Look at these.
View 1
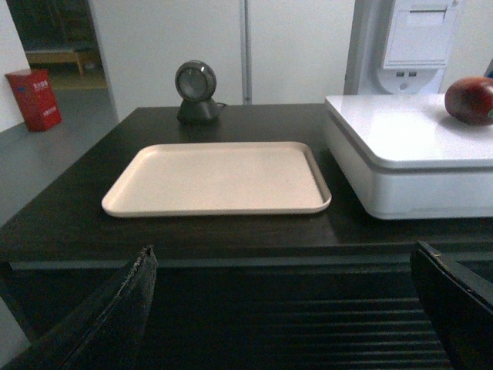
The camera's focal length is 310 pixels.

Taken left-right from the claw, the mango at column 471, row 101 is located 0.265 meters to the right.
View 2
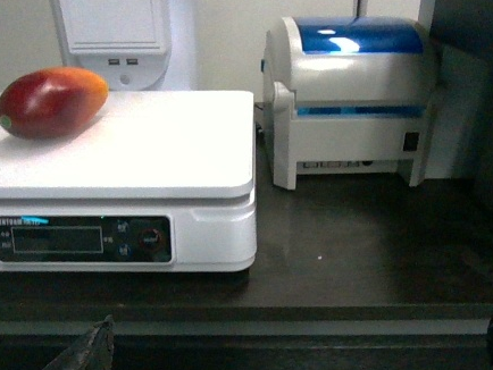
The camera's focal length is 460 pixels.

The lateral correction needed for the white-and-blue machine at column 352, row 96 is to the right.
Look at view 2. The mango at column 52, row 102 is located 0.361 meters from the end effector's fingertips.
